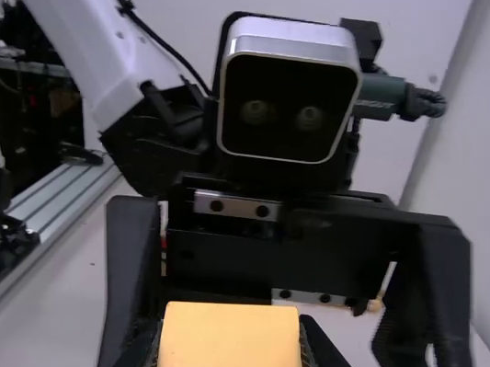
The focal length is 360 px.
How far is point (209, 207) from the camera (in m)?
0.152
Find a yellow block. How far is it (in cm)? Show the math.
Position in the image: (230, 366)
Edges: (158, 361), (301, 361)
Size in the image = 301 - 158 = 143 px
True size ≈ 3.1 cm
Distance = focal length × true size / size in the image = 360 × 3.1 / 143 = 7.8 cm
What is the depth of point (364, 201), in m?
0.154
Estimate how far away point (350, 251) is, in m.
0.149
